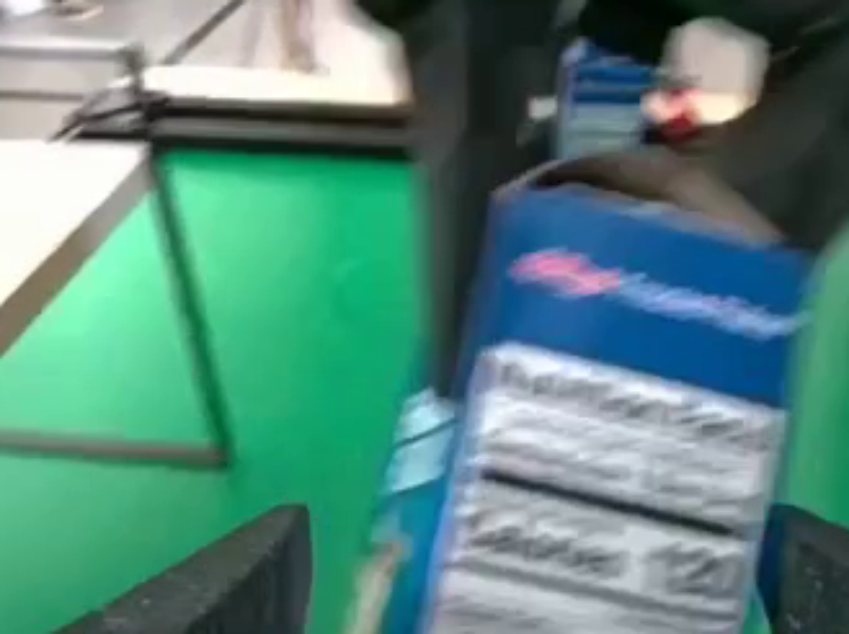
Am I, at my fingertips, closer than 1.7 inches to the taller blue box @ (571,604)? Yes
